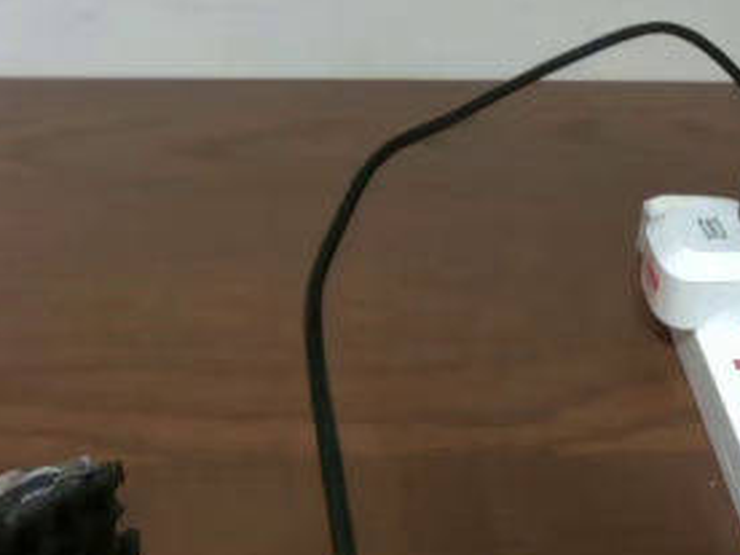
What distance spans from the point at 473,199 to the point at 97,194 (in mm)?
201

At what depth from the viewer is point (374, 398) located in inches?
13.87

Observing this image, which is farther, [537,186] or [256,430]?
[537,186]

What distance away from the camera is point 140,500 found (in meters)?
0.322

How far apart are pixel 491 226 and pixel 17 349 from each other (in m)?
0.220

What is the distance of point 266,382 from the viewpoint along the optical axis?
0.365 meters

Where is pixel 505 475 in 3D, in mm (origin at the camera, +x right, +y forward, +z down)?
(49, 314, 71)

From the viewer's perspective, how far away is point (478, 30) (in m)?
0.582

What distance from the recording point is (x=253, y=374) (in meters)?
0.369

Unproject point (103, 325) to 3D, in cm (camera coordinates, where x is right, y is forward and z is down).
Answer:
(-11.2, 40.3, 2.0)

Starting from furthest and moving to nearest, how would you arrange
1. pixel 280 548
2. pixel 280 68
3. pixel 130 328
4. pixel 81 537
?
pixel 280 68 > pixel 130 328 > pixel 280 548 > pixel 81 537

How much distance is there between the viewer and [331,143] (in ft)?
1.756

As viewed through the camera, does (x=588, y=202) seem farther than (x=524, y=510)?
Yes

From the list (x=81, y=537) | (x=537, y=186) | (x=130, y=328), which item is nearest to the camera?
(x=81, y=537)

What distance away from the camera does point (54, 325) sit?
1.332 feet

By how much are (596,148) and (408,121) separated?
0.120 meters

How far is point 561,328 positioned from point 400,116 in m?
0.231

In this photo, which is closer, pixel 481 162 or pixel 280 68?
pixel 481 162

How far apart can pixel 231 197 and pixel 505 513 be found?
25.3 cm

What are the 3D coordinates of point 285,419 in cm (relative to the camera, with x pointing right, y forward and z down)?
(-3.0, 34.7, 5.3)

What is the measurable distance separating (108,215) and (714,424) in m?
0.321

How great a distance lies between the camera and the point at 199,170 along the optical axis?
0.515 meters

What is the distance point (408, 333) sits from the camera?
0.383 meters
